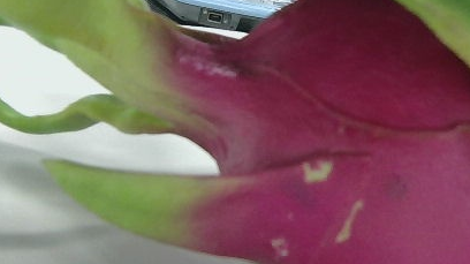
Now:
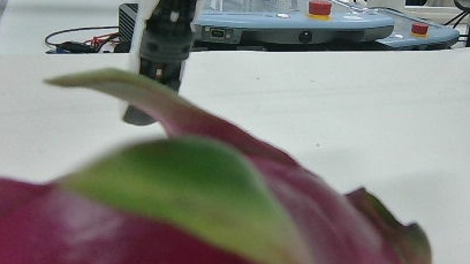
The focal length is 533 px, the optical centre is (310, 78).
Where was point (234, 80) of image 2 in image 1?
hidden
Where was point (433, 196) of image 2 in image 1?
hidden
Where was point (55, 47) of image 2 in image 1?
hidden
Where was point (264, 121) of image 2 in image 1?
hidden
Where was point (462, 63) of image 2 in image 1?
hidden
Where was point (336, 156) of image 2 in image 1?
hidden
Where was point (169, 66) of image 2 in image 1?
out of view
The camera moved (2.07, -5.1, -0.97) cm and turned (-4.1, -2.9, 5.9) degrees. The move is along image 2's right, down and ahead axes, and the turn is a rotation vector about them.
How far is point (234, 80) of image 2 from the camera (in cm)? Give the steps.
In image 1: hidden, so can't triangulate
Depth ≈ 46.0 cm
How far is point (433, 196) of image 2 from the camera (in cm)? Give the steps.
In image 1: hidden, so can't triangulate
Depth ≈ 31.3 cm
